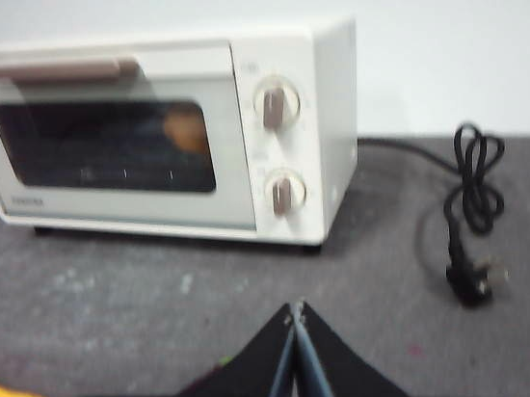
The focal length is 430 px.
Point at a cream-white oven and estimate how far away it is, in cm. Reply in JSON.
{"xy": [216, 134], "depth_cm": 36.1}
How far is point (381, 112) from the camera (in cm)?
71.8
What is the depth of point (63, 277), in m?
0.41
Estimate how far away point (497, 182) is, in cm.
53.9
